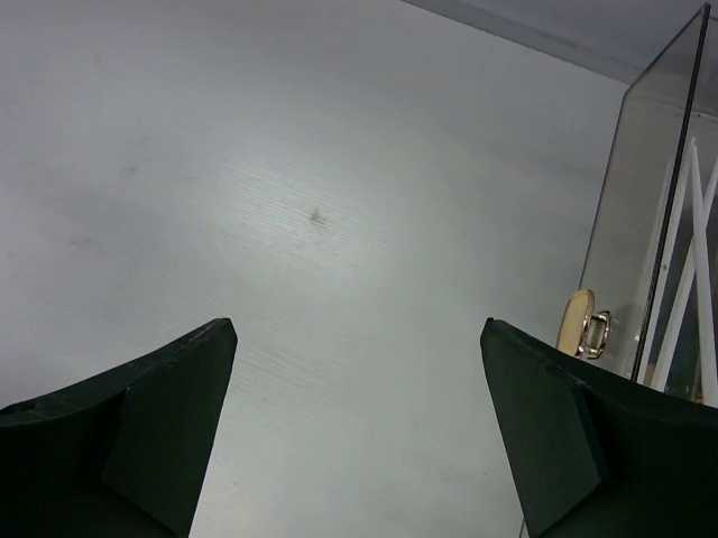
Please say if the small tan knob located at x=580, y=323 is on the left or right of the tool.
right
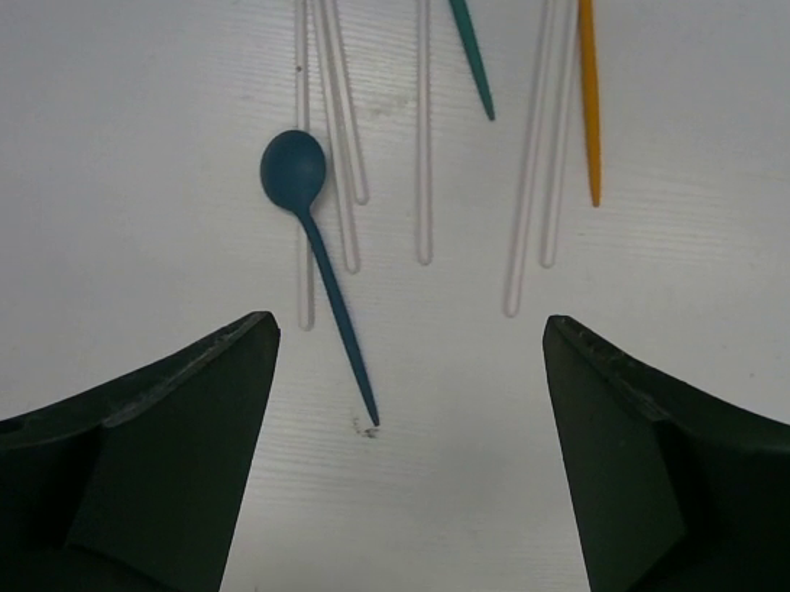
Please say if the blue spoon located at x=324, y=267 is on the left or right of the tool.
left
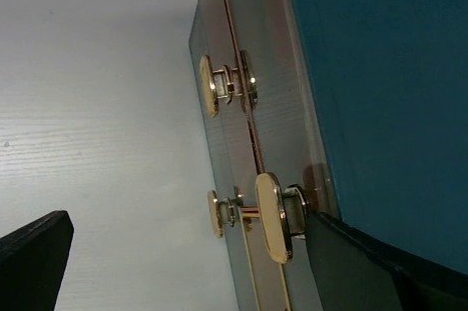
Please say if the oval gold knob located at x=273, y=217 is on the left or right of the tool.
right
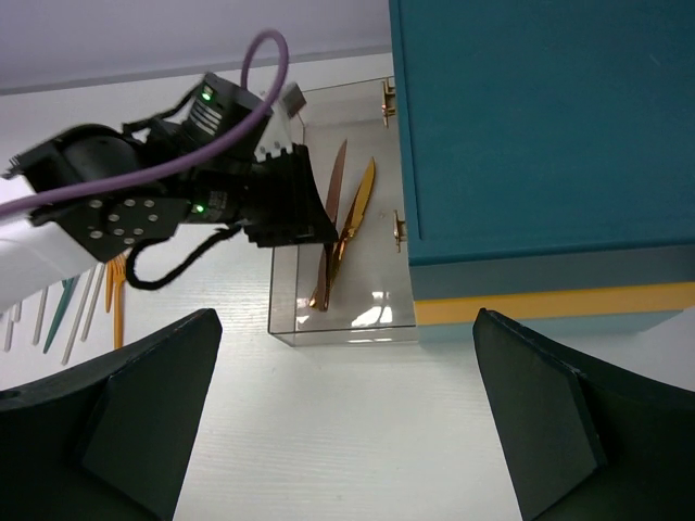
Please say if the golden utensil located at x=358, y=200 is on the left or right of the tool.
right
